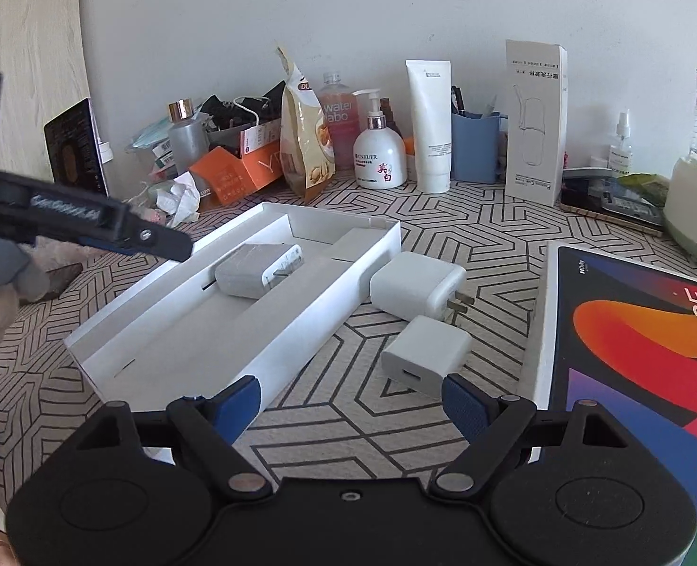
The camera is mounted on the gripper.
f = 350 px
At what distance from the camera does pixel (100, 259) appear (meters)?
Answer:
0.451 m
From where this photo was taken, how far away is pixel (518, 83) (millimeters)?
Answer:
355 mm
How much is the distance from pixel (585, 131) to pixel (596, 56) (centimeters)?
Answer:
12.9 cm
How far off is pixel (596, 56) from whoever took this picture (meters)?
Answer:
0.350 m
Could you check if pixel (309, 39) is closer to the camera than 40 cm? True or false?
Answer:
False
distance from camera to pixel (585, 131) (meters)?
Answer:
0.424 m
